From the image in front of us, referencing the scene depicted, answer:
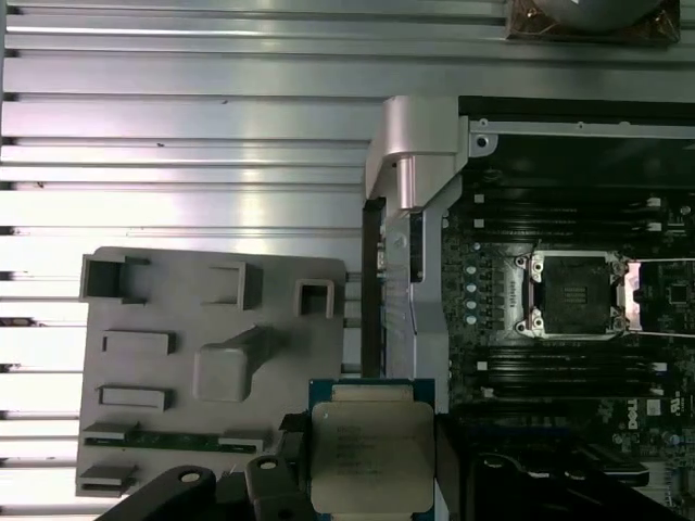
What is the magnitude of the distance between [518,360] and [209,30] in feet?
1.303

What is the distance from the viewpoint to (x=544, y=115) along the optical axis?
0.705 ft

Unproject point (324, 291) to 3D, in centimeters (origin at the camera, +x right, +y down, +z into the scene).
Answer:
(-1.9, 2.1, 35.0)

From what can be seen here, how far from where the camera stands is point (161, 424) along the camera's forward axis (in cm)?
36.1

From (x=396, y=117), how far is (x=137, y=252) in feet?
0.864

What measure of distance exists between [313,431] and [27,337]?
1.136 feet

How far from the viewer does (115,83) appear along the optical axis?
0.379 metres

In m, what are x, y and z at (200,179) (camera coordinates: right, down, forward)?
(-0.130, -0.076, 0.378)

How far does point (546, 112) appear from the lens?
0.704 ft

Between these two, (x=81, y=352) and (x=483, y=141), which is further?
(x=81, y=352)

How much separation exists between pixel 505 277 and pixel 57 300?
387 millimetres

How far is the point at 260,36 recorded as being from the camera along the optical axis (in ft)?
1.263

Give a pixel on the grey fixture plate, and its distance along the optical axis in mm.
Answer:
(207,357), 228 mm

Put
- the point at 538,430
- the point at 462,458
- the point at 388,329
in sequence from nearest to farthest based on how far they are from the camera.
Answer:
the point at 462,458
the point at 388,329
the point at 538,430

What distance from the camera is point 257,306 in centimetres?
36.8

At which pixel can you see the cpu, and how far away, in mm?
[371,450], 143 mm

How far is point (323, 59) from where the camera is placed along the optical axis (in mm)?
385

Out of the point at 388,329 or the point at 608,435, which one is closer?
the point at 388,329

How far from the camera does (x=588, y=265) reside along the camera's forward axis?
362 mm
